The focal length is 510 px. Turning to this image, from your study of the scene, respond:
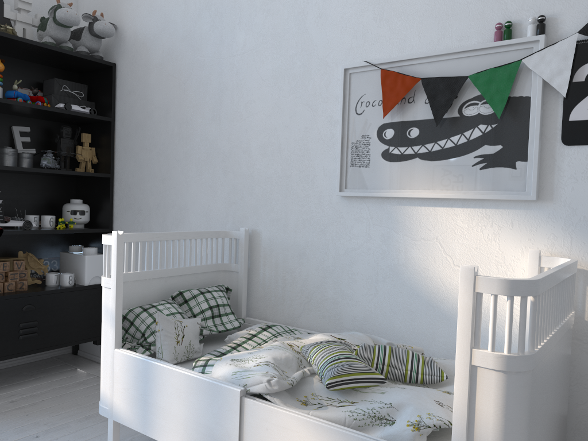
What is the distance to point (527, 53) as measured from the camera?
1.54m

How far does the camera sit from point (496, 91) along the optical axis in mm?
1585

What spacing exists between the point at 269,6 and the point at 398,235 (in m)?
1.13

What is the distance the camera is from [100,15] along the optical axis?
2.88 metres

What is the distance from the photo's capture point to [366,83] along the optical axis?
1.87m

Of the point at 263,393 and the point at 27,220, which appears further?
the point at 27,220

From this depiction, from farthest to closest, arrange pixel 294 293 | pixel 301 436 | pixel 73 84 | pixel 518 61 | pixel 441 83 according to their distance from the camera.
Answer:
pixel 73 84 → pixel 294 293 → pixel 441 83 → pixel 518 61 → pixel 301 436

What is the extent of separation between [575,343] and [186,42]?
2.07 meters

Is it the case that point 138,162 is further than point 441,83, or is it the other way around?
point 138,162

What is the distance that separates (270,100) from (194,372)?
3.91ft

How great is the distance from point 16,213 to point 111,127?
68 centimetres

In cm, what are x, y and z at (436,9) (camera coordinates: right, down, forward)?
(48, -73, 174)

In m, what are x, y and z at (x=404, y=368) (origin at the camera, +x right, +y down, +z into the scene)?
(0.31, 0.40, 1.41)

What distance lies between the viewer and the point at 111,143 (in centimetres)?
279

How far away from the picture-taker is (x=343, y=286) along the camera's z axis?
1964 millimetres

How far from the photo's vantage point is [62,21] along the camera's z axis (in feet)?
8.18

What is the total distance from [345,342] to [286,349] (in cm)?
18

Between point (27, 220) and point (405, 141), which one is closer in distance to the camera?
point (405, 141)

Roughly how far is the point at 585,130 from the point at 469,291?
0.80 meters

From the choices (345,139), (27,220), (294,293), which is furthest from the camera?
(27,220)

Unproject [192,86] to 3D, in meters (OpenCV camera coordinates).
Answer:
(-0.49, -0.66, 2.45)

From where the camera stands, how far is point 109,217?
9.22 feet

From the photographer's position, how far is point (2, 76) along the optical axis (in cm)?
241
